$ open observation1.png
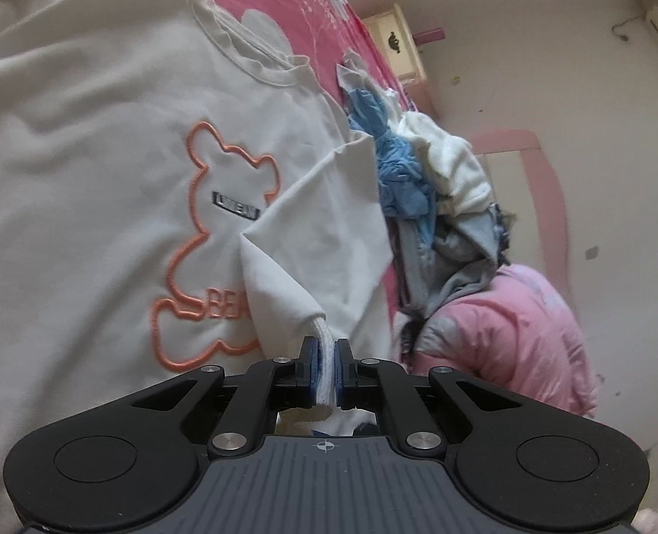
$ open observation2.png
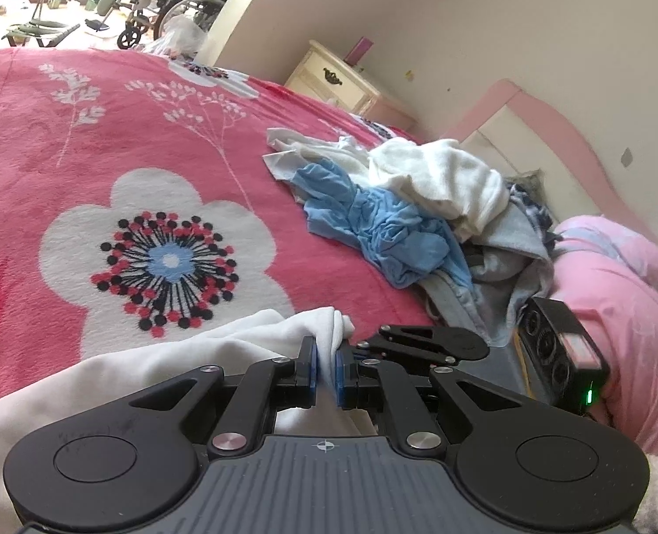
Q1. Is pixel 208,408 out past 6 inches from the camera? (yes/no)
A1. No

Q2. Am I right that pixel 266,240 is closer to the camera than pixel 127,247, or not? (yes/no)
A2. No

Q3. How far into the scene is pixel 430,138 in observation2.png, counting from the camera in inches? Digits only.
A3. 56.1

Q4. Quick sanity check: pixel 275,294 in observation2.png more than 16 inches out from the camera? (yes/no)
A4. No

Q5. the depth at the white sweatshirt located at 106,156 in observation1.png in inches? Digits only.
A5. 5.5

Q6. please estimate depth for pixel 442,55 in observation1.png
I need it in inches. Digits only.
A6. 57.2

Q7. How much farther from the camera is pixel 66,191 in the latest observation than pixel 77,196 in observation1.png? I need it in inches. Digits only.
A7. 3.9

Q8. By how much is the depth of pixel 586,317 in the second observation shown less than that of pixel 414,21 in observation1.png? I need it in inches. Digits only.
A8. 37.7

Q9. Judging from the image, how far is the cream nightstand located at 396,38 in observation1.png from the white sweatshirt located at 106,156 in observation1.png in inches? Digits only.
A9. 60.6

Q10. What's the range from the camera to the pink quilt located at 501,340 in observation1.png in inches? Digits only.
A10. 18.7

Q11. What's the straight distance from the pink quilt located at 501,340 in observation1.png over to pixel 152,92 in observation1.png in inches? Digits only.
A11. 21.8

